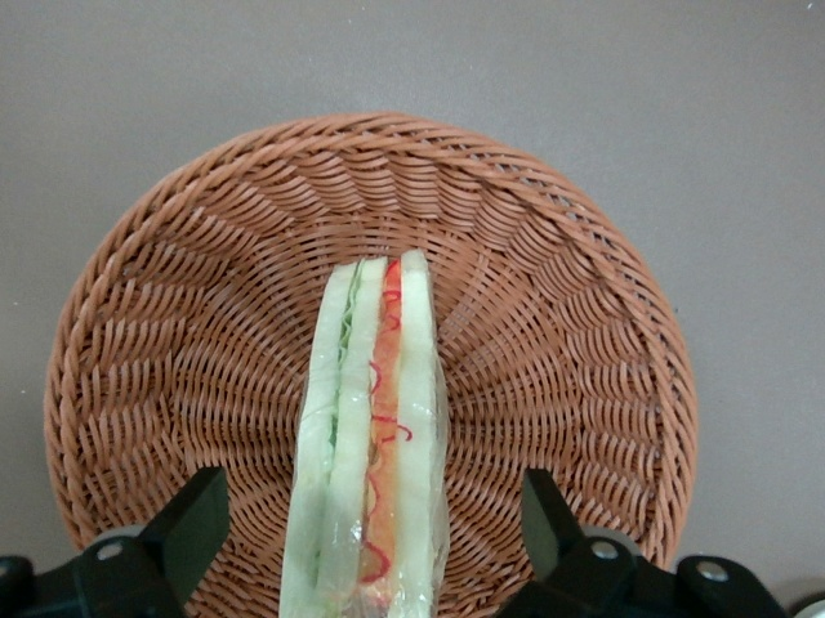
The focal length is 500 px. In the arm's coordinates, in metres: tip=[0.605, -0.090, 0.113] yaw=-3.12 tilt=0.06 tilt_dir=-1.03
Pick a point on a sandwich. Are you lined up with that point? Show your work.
Sandwich: at (374, 425)
Going straight down, the gripper lands at: (381, 462)
Error right in the picture ~ -0.004 m
Error up in the picture ~ 0.010 m
Picture right, in the arm's axes = (cos(yaw), sin(yaw)) = (cos(-3.12), sin(-3.12)) = (-1.000, -0.022)
Picture up, in the arm's axes = (-sin(yaw), cos(yaw)) = (0.022, -1.000)
Move = error right * picture right + error up * picture up = -0.004 * (-1.000, -0.022) + 0.010 * (0.022, -1.000) = (0.004, -0.010) m
Goal = tip + move = (0.605, -0.090) + (0.004, -0.010) = (0.609, -0.100) m
Distance to move = sqrt(0.004**2 + (-0.010)**2) = 0.011 m
Lined up (within 0.02 m)? 0.011 < 0.02, so yes
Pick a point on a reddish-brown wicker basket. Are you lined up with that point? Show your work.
Reddish-brown wicker basket: at (169, 323)
Going straight down, the gripper lands at: (381, 462)
Error right in the picture ~ -0.116 m
Error up in the picture ~ 0.039 m
Picture right, in the arm's axes = (cos(yaw), sin(yaw)) = (cos(-3.12), sin(-3.12)) = (-1.000, -0.022)
Picture up, in the arm's axes = (-sin(yaw), cos(yaw)) = (0.022, -1.000)
Move = error right * picture right + error up * picture up = -0.116 * (-1.000, -0.022) + 0.039 * (0.022, -1.000) = (0.117, -0.036) m
Goal = tip + move = (0.605, -0.090) + (0.117, -0.036) = (0.722, -0.126) m
Distance to move = sqrt(0.117**2 + (-0.036)**2) = 0.122 m
Lined up (within 0.02 m)? 0.122 >= 0.02, so no
